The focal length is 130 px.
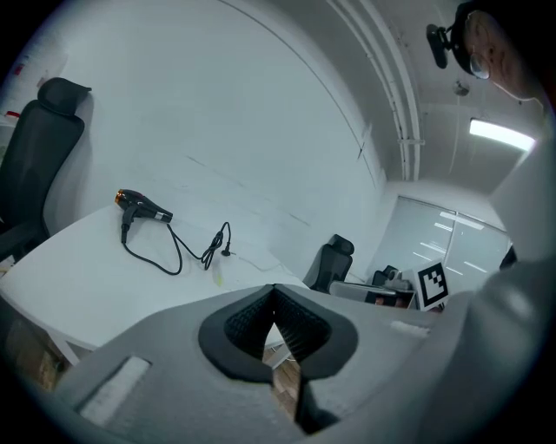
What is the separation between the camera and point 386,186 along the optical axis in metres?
2.157

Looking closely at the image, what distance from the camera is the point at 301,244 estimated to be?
1.133m

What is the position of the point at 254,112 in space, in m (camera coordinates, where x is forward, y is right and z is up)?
(0.602, -0.127, 0.608)

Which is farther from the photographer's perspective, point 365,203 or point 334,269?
point 365,203

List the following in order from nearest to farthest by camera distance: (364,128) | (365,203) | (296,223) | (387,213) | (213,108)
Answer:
1. (213,108)
2. (296,223)
3. (364,128)
4. (365,203)
5. (387,213)

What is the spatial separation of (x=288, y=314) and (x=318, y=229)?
1.198 meters

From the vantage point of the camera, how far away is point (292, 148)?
0.809 metres

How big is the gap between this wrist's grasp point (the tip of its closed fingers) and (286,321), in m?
0.034

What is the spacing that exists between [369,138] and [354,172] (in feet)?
2.277

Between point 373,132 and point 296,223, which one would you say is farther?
point 373,132

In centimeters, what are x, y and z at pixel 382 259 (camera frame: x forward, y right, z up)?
(187.4, 184.4, -68.1)

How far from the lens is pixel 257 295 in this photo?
87 millimetres

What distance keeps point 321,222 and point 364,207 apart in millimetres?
1060

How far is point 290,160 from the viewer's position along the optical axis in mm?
829

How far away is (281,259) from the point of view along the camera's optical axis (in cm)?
104.3

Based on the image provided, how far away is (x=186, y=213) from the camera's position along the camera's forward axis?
58.0 centimetres

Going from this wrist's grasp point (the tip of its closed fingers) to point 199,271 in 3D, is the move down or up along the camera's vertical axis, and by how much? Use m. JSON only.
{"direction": "down", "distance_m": 0.096}

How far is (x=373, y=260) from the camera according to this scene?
1.976 metres

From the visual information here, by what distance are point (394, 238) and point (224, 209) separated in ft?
8.747

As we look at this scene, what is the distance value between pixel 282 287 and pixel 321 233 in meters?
1.257

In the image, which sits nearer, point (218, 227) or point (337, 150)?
point (218, 227)

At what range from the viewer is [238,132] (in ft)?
1.971

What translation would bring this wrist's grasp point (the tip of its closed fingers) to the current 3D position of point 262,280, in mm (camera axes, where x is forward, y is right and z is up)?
(375, -63, -181)

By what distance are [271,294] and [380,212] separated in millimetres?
2854

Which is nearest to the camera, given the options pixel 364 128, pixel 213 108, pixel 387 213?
pixel 213 108

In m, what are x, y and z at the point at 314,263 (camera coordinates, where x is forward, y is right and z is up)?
(1.353, 0.412, -0.461)

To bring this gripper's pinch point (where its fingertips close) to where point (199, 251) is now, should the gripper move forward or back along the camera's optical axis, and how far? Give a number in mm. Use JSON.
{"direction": "forward", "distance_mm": 325}
